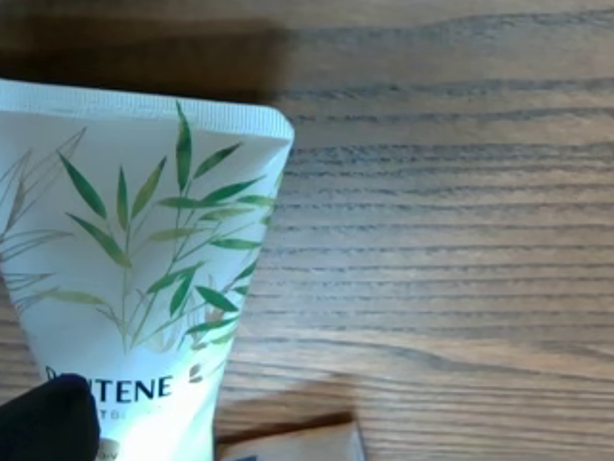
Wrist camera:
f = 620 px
<question>What is the distance between the camera and the surface at (196, 161)? I need it in m. Just the number.</question>
<answer>0.148</answer>
<question>Which is further into the scene, the tube at (123, 249) or the surface at (584, 360)?</question>
<answer>surface at (584, 360)</answer>
<question>Please give distance of the surface at (261, 379) from the surface at (584, 360). I need it in m. Just the number.</question>
<answer>0.117</answer>
<question>How much is the distance from the tube at (123, 249) to the surface at (469, 106)? I need it in m. Just the number.</question>
<answer>0.095</answer>
<question>i need the depth for the surface at (406, 297)
I need it in m. Just the number.</question>
<answer>0.201</answer>
<question>The surface at (469, 106) is how far from the camera? I need it in m. Just the number.</question>
<answer>0.165</answer>
<question>is the surface at (525, 331) nearer to camera compared to the surface at (427, 159)
Yes or no?</question>
<answer>No</answer>
<question>What's the depth to the surface at (261, 379)? I need it in m. Just the number.</question>
<answer>0.219</answer>
